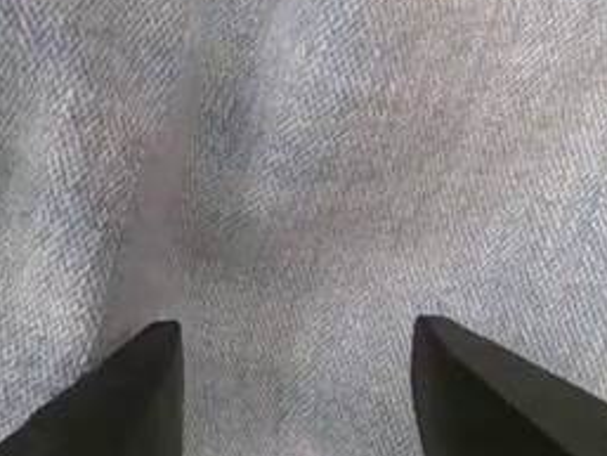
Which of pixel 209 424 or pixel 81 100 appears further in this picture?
pixel 209 424

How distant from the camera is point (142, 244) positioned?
105mm

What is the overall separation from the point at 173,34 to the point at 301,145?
24 mm

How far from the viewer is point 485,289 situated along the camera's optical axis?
0.128 meters

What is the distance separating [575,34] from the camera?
11.3 centimetres

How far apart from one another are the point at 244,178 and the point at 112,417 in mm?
47

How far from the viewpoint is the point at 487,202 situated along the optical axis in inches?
4.83

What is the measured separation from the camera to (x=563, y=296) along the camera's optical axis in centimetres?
12.9

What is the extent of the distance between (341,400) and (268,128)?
0.162 feet

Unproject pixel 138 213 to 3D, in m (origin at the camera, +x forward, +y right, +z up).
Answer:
(0.103, -0.023, 0.002)

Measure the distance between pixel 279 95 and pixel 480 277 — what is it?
46mm

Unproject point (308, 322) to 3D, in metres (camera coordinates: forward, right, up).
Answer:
(0.124, 0.000, -0.015)

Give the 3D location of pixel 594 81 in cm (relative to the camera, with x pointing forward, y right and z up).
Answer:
(11.8, 4.2, 2.1)

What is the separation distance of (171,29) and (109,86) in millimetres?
11

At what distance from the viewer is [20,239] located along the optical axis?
97 millimetres

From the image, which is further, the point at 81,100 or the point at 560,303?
the point at 560,303

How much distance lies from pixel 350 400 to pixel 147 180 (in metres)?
0.054

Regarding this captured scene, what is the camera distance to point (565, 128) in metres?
0.120

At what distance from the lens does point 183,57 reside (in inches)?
3.95

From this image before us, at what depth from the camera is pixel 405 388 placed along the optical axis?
0.131 metres
